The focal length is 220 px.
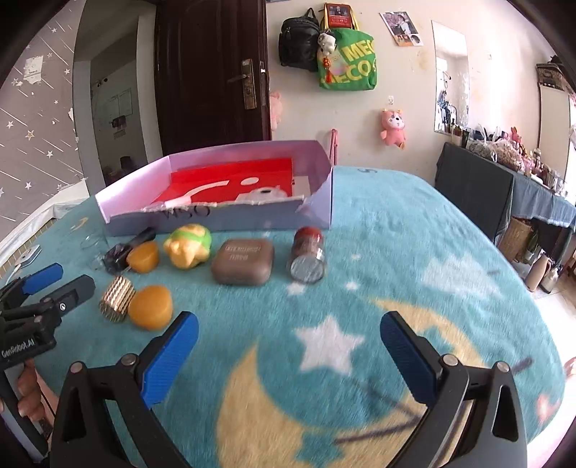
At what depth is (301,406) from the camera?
93mm

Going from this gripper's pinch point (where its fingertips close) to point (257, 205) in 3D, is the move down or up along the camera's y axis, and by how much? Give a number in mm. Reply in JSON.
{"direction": "up", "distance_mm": 80}

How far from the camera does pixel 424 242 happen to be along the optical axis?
0.21 meters

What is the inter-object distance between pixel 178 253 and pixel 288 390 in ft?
0.44

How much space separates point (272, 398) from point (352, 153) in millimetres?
1375

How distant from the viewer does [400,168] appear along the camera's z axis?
1239 millimetres

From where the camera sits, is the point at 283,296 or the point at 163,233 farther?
the point at 163,233

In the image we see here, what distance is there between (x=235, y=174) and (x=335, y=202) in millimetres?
215

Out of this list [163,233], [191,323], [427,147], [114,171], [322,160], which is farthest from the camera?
[114,171]

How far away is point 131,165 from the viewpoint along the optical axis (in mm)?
3319

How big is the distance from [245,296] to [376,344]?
99 millimetres

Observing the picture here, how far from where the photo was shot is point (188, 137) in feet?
3.56

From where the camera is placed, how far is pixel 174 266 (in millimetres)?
194

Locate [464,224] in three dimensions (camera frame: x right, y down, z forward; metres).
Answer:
(0.252, -0.036, 0.240)

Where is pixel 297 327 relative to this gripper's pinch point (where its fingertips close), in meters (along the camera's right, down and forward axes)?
(0.005, 0.014, 0.008)

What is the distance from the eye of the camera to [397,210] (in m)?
0.27

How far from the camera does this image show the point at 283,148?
0.38 meters

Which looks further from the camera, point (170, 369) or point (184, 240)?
point (184, 240)

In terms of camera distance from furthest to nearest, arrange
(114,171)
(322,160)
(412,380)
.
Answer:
(114,171), (322,160), (412,380)

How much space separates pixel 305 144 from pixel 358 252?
0.27m

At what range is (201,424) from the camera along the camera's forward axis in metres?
0.08

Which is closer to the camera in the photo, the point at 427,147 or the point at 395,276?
the point at 395,276

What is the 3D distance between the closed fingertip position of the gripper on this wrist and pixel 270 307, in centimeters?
2.7

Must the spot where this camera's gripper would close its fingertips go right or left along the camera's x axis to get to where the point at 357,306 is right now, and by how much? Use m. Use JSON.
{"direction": "right", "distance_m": 0.048}

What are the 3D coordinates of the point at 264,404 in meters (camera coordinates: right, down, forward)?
(-0.012, 0.081, 0.095)

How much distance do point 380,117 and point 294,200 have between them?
49.99 inches

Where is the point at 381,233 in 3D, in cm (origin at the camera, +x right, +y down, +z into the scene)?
(10.1, -1.7, 22.5)
